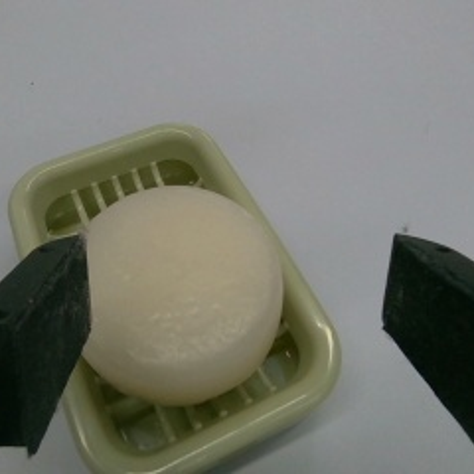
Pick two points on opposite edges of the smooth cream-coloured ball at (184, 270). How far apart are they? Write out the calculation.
True span ≈ 6.9 cm
Endpoints: (180, 404), (187, 187)
Apparent span = √((187 - 180)² + (404 - 187)²) = 217 px
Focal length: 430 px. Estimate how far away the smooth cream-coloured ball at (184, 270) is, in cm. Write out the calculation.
Distance from the camera = focal length · true span / apparent span = 430 · 6.9 / 217 = 13.7 cm
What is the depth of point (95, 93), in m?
0.23
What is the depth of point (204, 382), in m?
0.12
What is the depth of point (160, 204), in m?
0.14
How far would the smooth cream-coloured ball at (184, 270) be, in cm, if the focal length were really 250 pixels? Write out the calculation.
Distance from the camera = focal length · true span / apparent span = 250 · 6.9 / 217 = 7.9 cm
